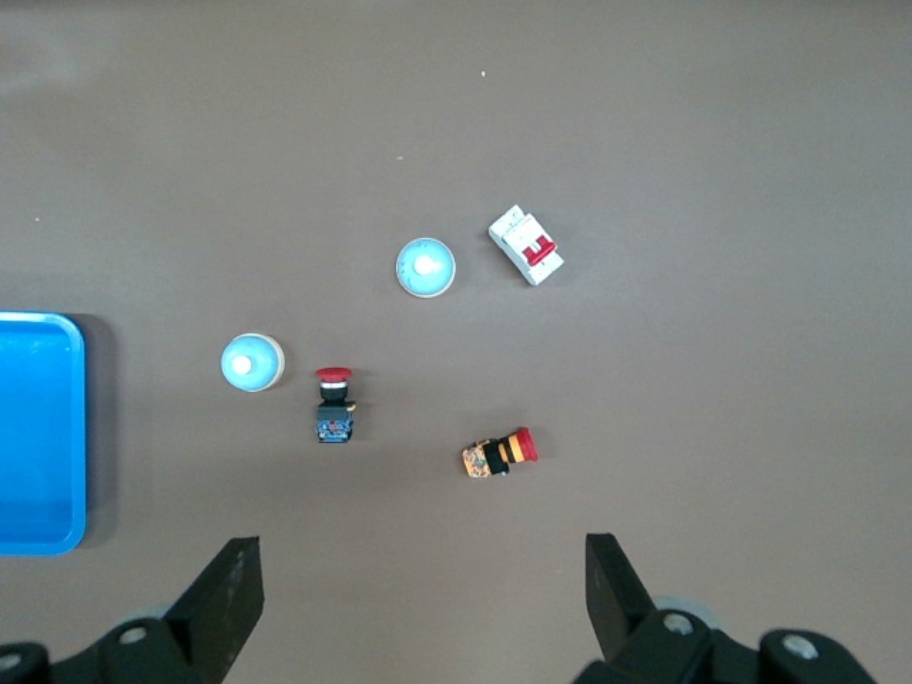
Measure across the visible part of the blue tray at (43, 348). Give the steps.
True size ≈ 26.0 cm
Edges: (42, 314), (42, 555)
Size in pixels = 555 - 314 = 241 px
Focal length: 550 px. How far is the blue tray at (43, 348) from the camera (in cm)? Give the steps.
Depth = focal length * true size / size in pixels = 550 * 26.0 / 241 = 59.3 cm
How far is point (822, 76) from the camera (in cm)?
59.5
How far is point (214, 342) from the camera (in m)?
0.61
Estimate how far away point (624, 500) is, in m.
0.62
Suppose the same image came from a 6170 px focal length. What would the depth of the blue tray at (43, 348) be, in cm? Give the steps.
Depth = focal length * true size / size in pixels = 6170 * 26.0 / 241 = 665.6 cm
